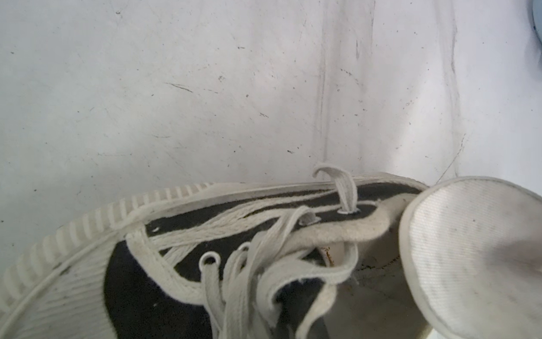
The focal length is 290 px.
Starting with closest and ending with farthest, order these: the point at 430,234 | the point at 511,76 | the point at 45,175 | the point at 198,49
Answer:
the point at 430,234 < the point at 45,175 < the point at 198,49 < the point at 511,76

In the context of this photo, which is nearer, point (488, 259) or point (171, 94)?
point (488, 259)

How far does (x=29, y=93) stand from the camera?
0.564 ft

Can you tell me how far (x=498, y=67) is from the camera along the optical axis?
0.276 meters

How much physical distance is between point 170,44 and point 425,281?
0.628 feet

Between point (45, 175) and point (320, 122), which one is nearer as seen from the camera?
point (45, 175)

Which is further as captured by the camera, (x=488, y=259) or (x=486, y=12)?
(x=486, y=12)

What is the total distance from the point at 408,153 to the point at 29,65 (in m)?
0.261

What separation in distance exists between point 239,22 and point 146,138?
0.328ft

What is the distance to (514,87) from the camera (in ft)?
0.915

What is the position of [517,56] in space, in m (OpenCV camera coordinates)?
(0.264, -0.113, 0.285)

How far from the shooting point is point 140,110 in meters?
0.185

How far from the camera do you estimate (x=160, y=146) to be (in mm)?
186

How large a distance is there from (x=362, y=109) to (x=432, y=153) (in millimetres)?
75

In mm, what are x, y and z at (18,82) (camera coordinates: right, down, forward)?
(-138, -46, 171)

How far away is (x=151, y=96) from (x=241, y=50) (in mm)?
67

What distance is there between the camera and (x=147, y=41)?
19.0 cm

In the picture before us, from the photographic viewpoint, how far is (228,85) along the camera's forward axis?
7.92 inches

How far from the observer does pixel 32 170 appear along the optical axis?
0.553ft

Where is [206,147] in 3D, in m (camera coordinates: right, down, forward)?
(-0.041, -0.014, 0.193)

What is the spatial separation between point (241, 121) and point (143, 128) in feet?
0.198

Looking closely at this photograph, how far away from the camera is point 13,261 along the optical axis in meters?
0.163

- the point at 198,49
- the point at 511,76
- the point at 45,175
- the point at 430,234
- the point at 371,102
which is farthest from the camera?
the point at 511,76
